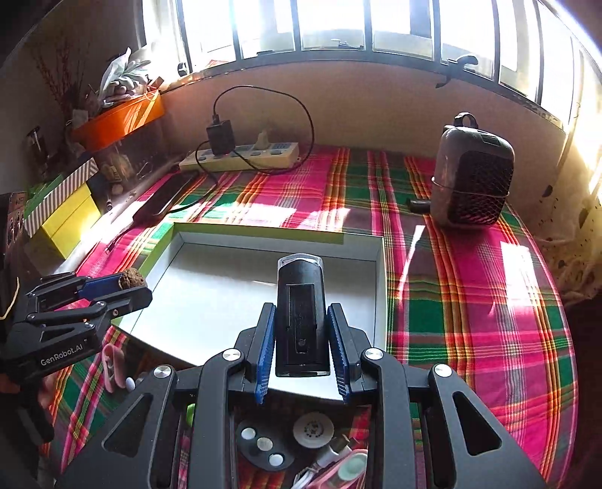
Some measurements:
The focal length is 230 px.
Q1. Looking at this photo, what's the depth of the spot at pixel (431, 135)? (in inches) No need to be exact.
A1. 15in.

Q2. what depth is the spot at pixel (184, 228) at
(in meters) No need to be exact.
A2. 0.26m.

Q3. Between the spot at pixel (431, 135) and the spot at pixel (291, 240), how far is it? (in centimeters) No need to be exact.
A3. 40cm.

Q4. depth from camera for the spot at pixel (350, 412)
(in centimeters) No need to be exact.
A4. 14cm.

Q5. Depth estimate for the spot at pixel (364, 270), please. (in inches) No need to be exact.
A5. 9in.

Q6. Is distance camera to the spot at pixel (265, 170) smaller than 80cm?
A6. Yes.

